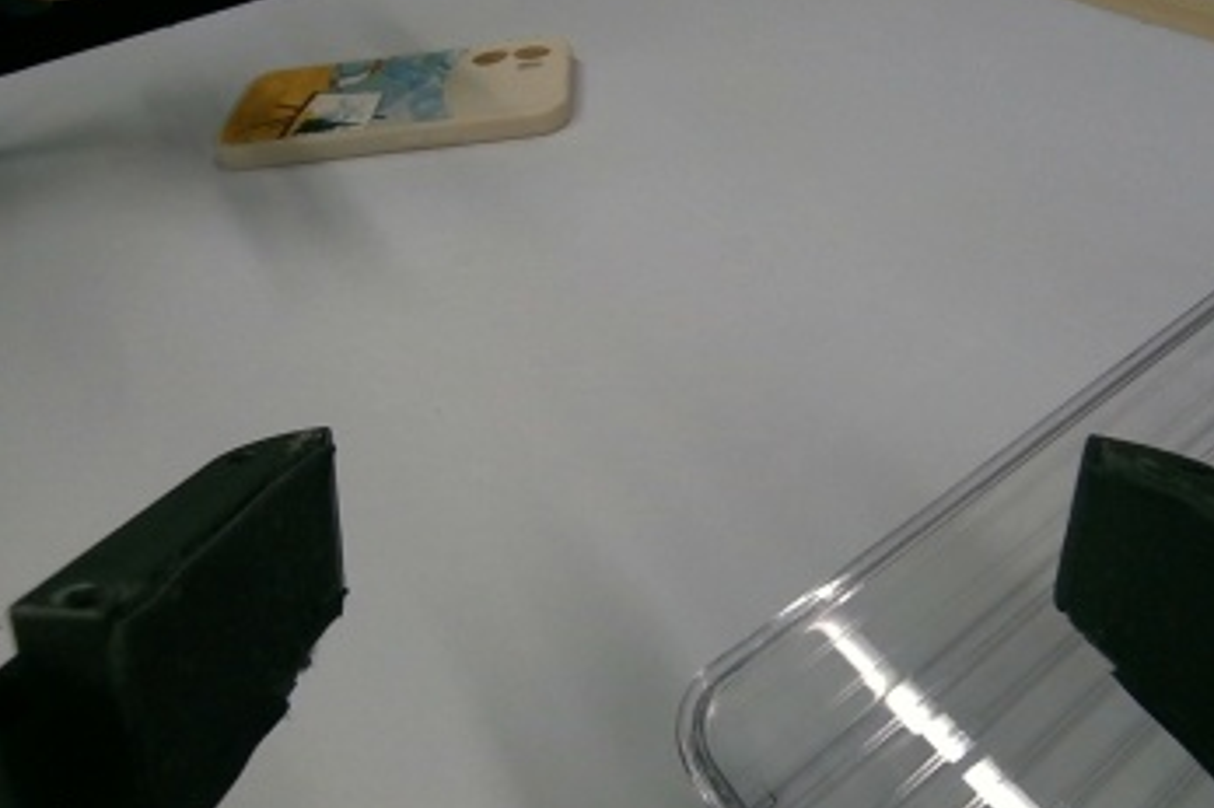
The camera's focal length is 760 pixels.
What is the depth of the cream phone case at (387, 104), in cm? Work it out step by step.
Actual size ≈ 16.9 cm
Opposite edges: (224, 124), (568, 83)
Apparent size = √((568 - 224)² + (124 - 83)²) = 346 px
Distance = focal length × actual size / apparent size = 760 × 16.9 / 346 = 37.1 cm
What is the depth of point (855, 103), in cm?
32.3
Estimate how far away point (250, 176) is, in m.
0.351
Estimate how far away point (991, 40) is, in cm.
34.2
